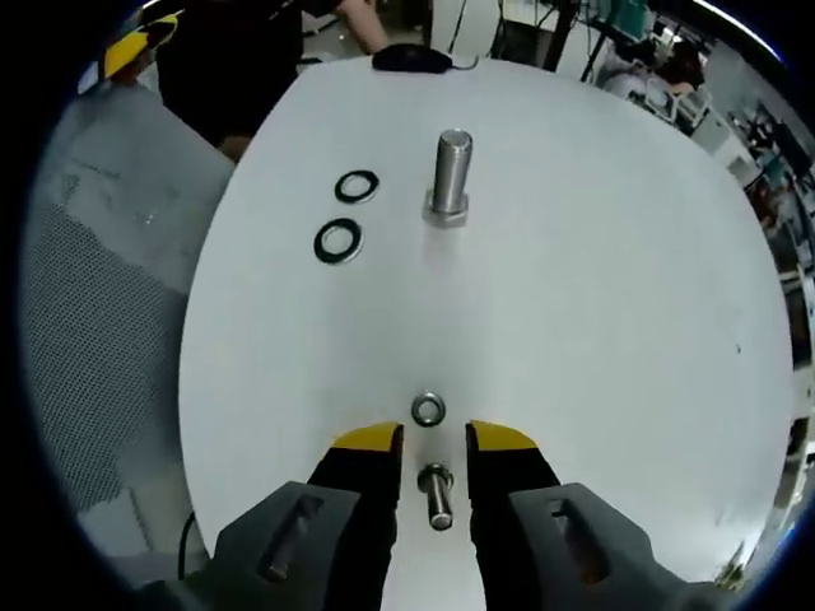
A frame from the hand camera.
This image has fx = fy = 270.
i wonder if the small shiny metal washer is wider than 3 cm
no
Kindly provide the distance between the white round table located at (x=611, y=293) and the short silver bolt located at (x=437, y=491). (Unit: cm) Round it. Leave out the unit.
18
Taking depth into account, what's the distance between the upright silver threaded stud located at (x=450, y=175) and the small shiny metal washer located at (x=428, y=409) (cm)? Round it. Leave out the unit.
14
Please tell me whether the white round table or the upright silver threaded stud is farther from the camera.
white round table
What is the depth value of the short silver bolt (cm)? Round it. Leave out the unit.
10
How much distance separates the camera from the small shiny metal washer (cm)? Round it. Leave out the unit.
15
